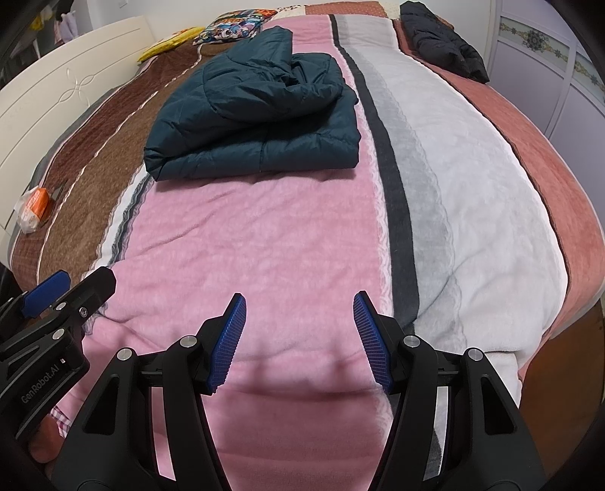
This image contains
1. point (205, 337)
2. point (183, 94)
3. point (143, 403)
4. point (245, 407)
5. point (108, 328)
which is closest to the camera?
point (143, 403)

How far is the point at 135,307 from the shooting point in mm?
220

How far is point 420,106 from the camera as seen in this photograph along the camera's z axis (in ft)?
1.229

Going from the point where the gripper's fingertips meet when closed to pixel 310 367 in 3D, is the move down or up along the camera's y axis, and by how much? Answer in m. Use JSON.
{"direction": "down", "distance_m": 0.073}

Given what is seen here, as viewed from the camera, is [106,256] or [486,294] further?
[106,256]

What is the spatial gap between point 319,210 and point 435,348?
0.632 feet

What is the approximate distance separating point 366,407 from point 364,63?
2.657 ft

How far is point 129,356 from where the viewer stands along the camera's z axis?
0.061 meters

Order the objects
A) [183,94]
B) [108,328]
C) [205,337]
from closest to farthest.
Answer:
[205,337]
[108,328]
[183,94]

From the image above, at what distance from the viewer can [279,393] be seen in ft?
0.588

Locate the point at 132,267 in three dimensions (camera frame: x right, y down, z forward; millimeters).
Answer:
(-211, 30, 239)

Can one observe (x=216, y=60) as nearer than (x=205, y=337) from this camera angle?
No

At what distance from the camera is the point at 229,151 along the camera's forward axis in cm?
25.9

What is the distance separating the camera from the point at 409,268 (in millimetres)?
224

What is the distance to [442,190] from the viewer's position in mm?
262

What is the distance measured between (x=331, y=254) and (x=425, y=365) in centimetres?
18.0

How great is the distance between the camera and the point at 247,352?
0.643 feet

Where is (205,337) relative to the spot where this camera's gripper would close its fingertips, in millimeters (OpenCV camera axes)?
(-38, 0, -48)

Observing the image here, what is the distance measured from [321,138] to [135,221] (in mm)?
280

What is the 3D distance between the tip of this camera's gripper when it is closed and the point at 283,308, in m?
0.089

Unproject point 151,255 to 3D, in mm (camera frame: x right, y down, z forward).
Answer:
(-183, 14, 246)

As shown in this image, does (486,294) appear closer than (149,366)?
No

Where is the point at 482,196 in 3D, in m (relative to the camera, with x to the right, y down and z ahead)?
(0.258, -0.067, 0.249)

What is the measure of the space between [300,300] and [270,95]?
213mm

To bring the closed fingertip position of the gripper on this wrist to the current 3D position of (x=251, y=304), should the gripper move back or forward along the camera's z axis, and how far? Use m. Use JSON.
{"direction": "forward", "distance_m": 0.087}

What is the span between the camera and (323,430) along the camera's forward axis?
15.7 centimetres

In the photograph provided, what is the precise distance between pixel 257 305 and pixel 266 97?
0.214 m
